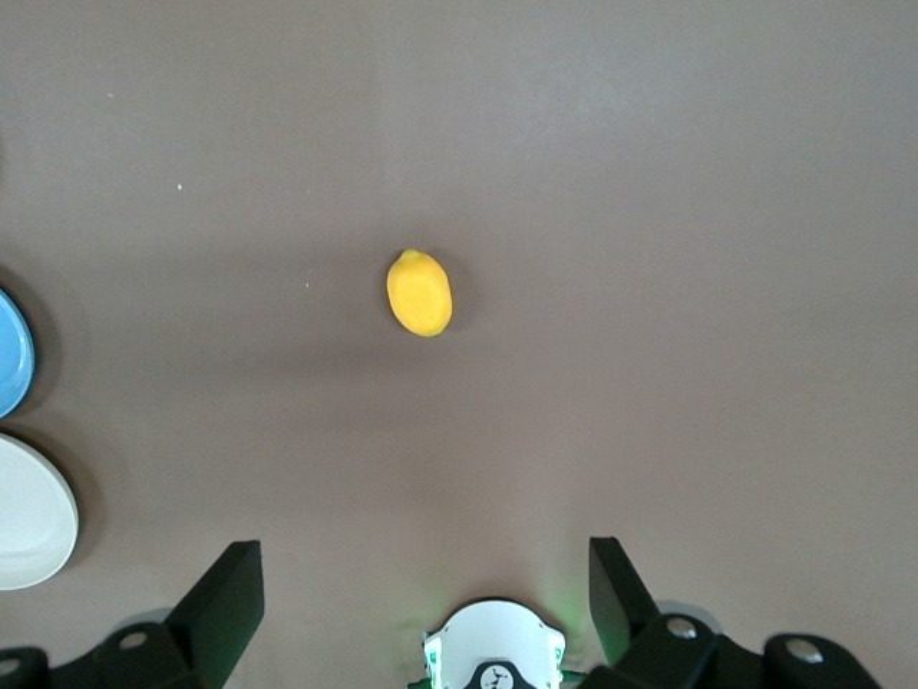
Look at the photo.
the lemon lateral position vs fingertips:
Left 2.7 centimeters
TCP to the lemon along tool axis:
38.9 centimeters
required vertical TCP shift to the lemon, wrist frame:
Up 7.7 centimeters
